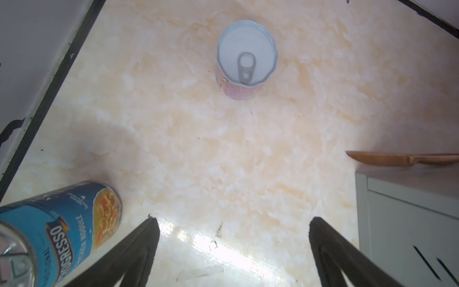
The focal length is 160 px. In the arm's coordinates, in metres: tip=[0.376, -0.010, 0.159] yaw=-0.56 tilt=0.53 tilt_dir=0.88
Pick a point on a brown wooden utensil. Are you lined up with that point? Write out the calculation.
Brown wooden utensil: at (402, 159)
Going straight down, the gripper lands at: (223, 178)
Gap right in the picture ~ 0.299 m
Gap up in the picture ~ 0.024 m
Picture right, in the arm's axes = (cos(yaw), sin(yaw)) = (cos(-0.56), sin(-0.56)) = (0.847, -0.531)
Picture up, in the arm's axes = (-sin(yaw), cos(yaw)) = (0.531, 0.847)
Move = gap right * picture right + gap up * picture up = 0.299 * (0.847, -0.531) + 0.024 * (0.531, 0.847) = (0.266, -0.138) m
New position = tip + move = (0.376, -0.010) + (0.266, -0.138) = (0.642, -0.148) m
Distance to move = sqrt(0.266**2 + (-0.138)**2) = 0.300 m
Lined up (within 0.02 m)? 0.300 >= 0.02, so no
